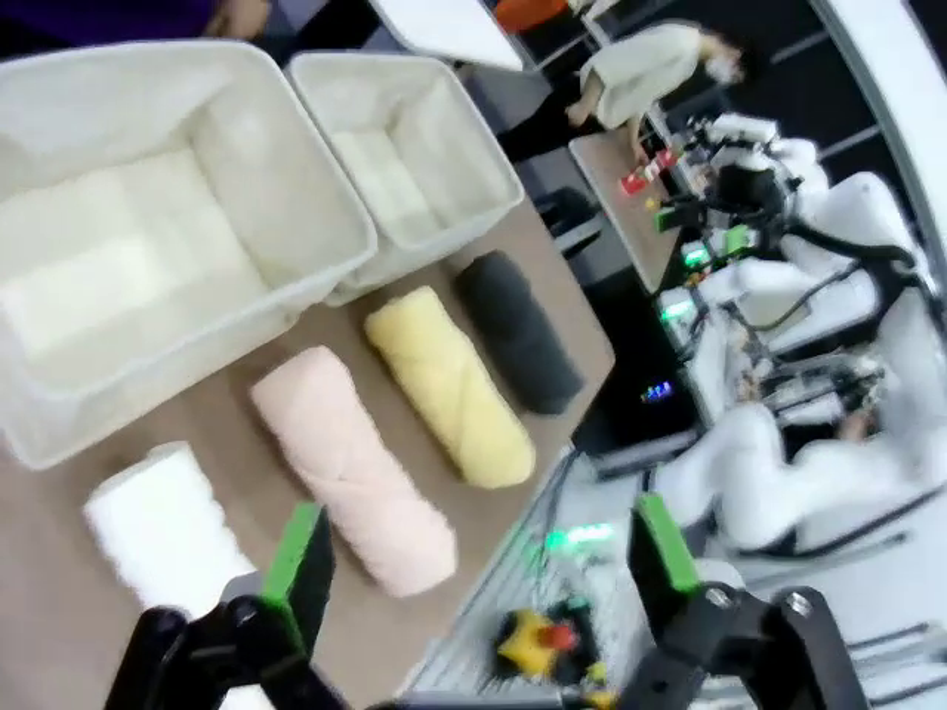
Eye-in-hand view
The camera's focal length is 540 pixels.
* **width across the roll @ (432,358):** 3.1 inches
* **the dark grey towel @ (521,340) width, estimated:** 3.4 inches
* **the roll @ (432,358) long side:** 8.7 inches
